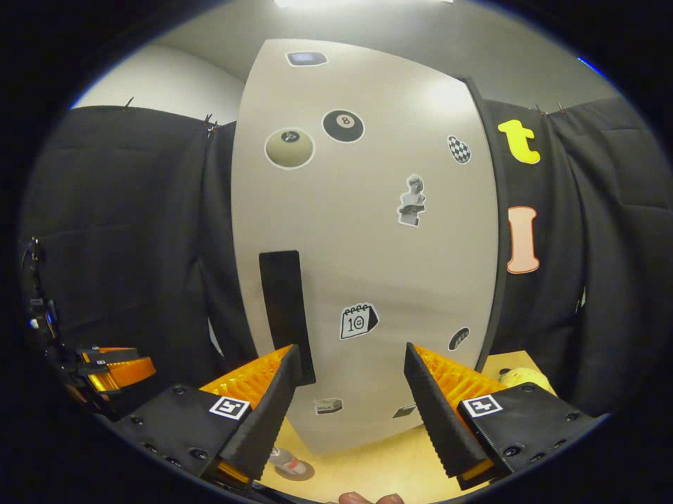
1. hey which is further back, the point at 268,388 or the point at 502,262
the point at 502,262
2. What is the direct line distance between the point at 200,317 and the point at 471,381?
98.8 cm
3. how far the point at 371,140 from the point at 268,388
24.9 cm
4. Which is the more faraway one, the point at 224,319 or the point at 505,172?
the point at 224,319
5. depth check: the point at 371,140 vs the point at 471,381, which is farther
the point at 371,140
